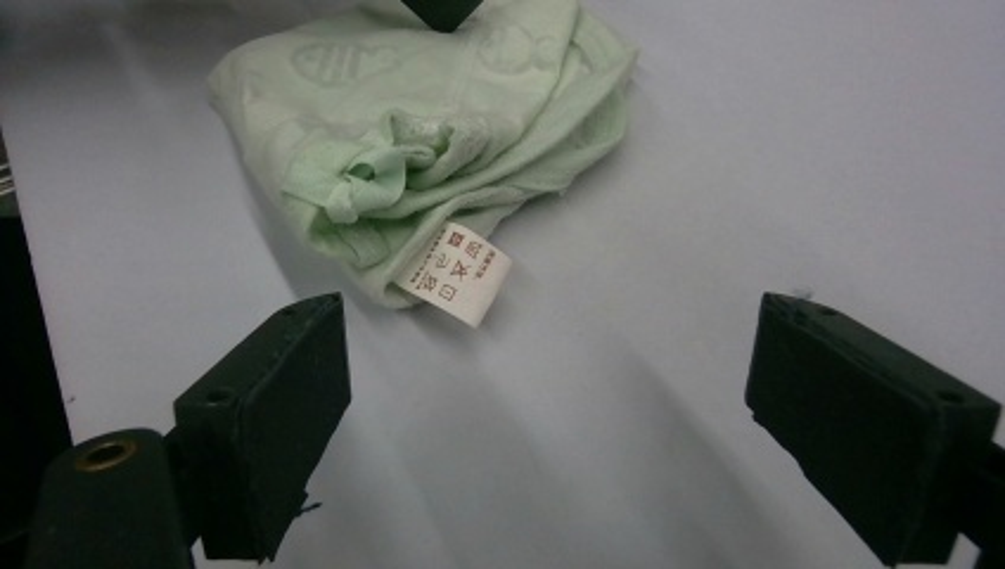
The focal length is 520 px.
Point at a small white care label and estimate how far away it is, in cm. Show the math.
Position in the image: (456, 273)
Opposite edges: (423, 251), (495, 292)
Size in the image = sqrt((495 - 423)^2 + (292 - 251)^2) = 83 px
Actual size ≈ 2.4 cm
Depth = focal length * actual size / size in the image = 520 * 2.4 / 83 = 15.0 cm
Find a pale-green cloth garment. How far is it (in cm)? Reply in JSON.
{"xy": [408, 126], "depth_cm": 14.1}
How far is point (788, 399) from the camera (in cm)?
8.4
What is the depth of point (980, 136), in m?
0.175
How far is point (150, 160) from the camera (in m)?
0.171
